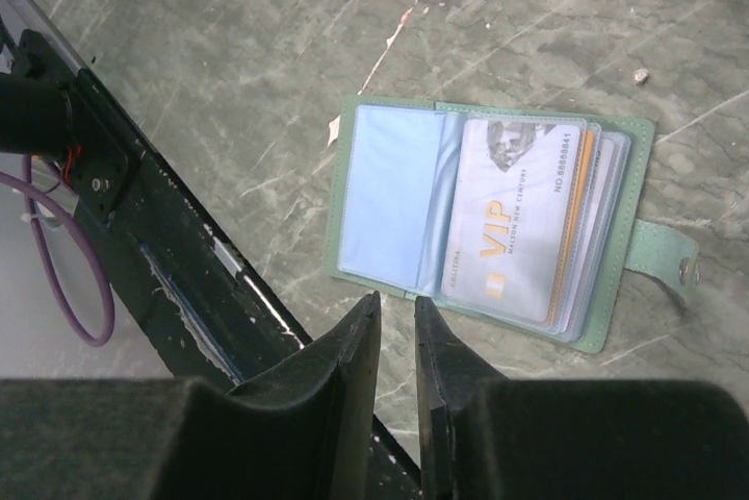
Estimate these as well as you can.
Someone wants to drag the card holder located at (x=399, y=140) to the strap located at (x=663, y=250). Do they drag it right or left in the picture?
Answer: right
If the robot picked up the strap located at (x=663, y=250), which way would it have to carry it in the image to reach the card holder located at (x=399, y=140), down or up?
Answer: up
